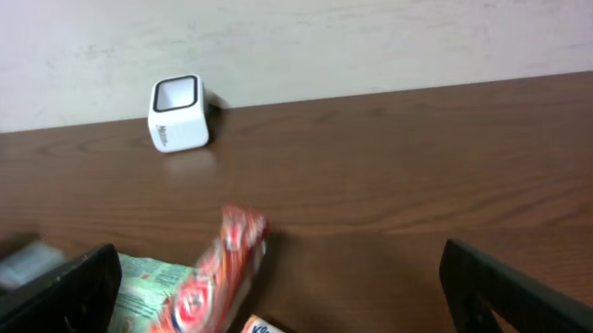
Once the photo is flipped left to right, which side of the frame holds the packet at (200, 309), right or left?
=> right
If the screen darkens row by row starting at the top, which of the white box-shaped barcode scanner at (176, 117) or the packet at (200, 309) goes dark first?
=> the white box-shaped barcode scanner
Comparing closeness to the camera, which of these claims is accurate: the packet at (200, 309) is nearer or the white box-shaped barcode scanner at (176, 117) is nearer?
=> the packet is nearer
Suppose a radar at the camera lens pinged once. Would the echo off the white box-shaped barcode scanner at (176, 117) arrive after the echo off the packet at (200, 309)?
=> yes
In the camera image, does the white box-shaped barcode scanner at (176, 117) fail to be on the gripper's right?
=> yes
